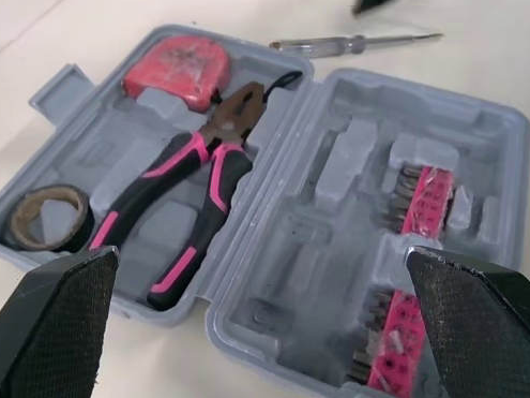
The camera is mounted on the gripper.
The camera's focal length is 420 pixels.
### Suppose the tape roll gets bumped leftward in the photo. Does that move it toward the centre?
No.

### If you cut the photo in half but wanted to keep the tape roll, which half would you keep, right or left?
Left.

